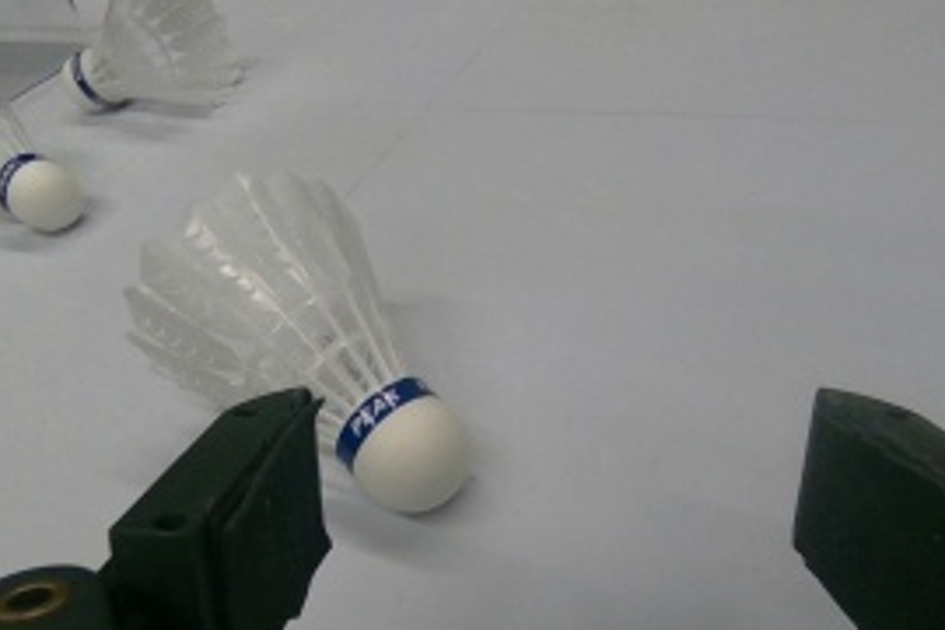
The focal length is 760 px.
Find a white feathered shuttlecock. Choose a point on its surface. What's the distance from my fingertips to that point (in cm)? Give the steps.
Where the fingertips would meet: pixel (559, 464), depth: about 11.2 cm
White feathered shuttlecock: pixel (257, 306), depth: about 16.5 cm
Ahead = object depth - fingertip depth = 16.5 - 11.2 = 5.3 cm
Right of the fingertips: about -6.1 cm
Down from the fingertips: about -3.1 cm
Straight-line distance = sqrt(ahead^2 + right^2 + down^2) = sqrt(5.3^2 + (-6.1)^2 + (-3.1)^2) = 8.7 cm
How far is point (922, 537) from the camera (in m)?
0.07
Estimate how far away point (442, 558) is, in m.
0.16
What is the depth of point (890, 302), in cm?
19.5
